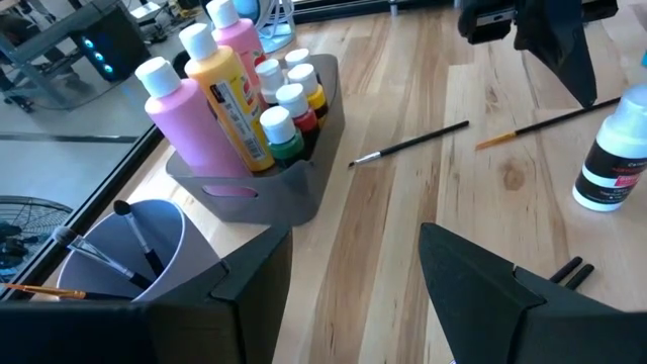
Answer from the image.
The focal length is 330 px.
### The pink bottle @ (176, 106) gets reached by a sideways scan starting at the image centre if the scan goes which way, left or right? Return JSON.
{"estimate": "left"}

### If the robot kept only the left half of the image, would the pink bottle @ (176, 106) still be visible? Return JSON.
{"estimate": "yes"}

